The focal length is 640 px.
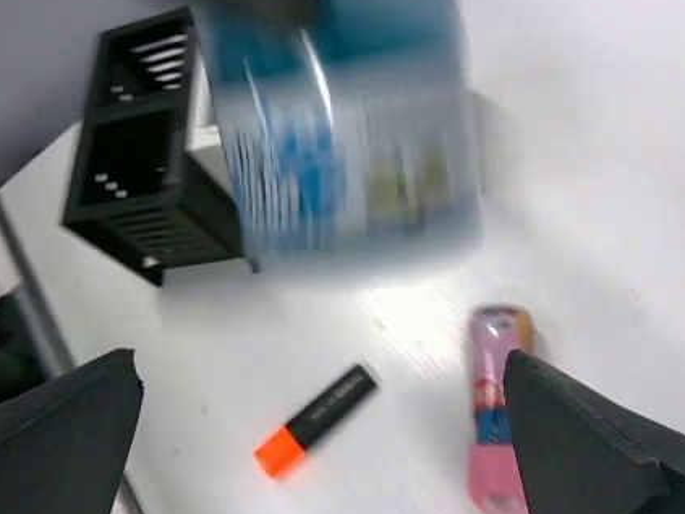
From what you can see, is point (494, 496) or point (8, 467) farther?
point (494, 496)

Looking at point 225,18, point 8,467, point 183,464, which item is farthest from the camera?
point 183,464

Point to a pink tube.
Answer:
(496, 411)

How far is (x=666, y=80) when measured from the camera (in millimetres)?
504

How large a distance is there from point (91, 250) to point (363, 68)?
56.2 cm

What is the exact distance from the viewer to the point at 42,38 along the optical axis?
0.69m

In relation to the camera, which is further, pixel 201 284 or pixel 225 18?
pixel 201 284

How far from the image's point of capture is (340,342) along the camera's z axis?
500 mm

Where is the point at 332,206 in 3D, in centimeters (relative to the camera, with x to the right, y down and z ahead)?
(-0.2, -1.1, 13.8)

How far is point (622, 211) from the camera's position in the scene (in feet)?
1.54

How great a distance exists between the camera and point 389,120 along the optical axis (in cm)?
13.5

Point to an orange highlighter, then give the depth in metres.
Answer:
[314,422], 0.464 metres

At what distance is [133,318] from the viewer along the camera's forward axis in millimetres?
579

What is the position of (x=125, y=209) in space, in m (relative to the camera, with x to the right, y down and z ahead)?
(-0.157, -0.034, 0.460)

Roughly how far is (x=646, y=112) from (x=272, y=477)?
1.315 feet

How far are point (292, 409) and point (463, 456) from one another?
5.38 inches

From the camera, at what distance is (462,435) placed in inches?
17.30

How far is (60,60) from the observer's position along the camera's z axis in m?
0.71

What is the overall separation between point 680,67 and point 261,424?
1.426 feet
